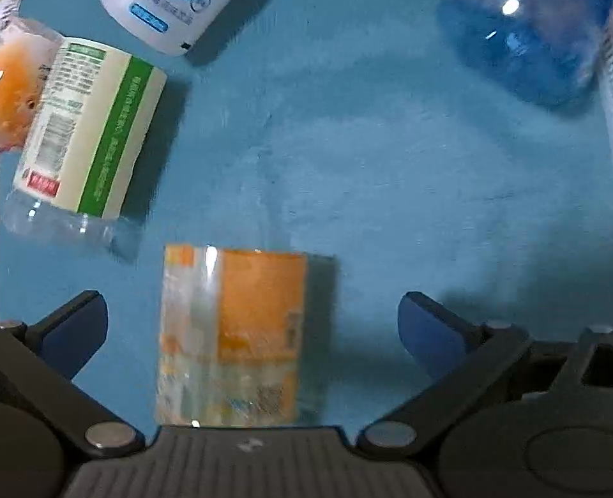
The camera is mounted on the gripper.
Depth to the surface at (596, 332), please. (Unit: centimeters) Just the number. 8.4
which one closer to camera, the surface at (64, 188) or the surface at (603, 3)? surface at (603, 3)
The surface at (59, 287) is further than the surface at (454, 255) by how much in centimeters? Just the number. 7.9
